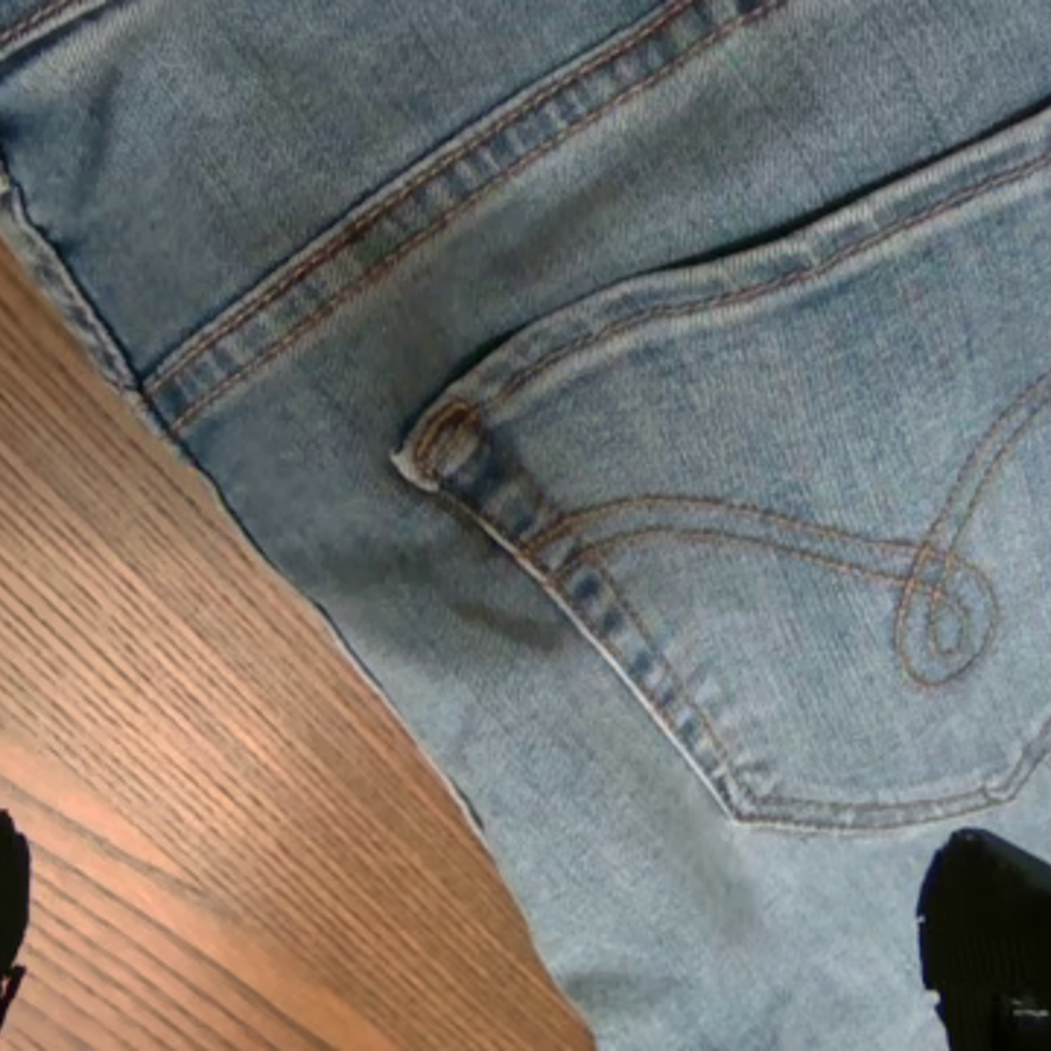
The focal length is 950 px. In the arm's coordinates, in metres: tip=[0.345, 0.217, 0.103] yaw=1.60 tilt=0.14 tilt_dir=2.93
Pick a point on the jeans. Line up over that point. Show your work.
Jeans: pixel (775, 360)
Going straight down, the gripper lands at: (461, 525)
Offset right in the picture ≈ 0.062 m
Offset up in the picture ≈ 0.034 m
Picture right, in the arm's axes = (cos(yaw), sin(yaw)) = (cos(1.60), sin(1.60)) = (-0.029, 1.000)
Picture up, in the arm's axes = (-sin(yaw), cos(yaw)) = (-1.000, -0.029)
Move = offset right × picture right + offset up × picture up = 0.062 × (-0.029, 1.000) + 0.034 × (-1.000, -0.029) = (-0.036, 0.061) m
Target = tip + move = (0.345, 0.217) + (-0.036, 0.061) = (0.309, 0.278) m
Distance to move = √((-0.036)² + 0.061²) = 0.071 m
Lined up already (within 0.02 m)? 0.071 ≥ 0.02, so no
